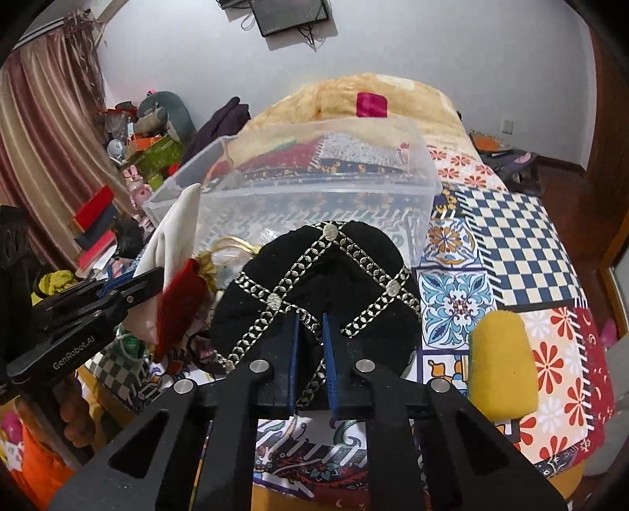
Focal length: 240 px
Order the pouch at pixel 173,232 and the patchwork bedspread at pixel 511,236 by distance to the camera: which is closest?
the pouch
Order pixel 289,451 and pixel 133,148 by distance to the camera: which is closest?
pixel 289,451
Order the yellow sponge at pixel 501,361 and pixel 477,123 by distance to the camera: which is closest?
the yellow sponge at pixel 501,361
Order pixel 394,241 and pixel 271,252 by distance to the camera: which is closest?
pixel 271,252
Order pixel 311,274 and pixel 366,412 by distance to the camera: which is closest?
pixel 366,412
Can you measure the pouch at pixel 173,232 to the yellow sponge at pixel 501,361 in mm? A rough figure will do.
214 mm
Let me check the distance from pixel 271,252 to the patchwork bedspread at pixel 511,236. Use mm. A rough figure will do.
223 mm
